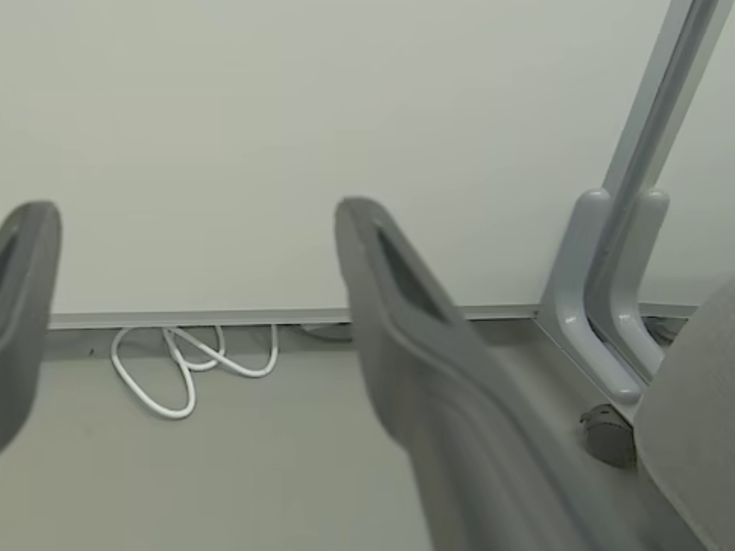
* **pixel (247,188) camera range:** 0.759 m
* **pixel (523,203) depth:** 0.890 m
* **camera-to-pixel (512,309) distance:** 0.989 m
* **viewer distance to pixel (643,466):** 0.735 m
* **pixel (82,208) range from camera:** 0.706 m
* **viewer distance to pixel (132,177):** 0.708 m
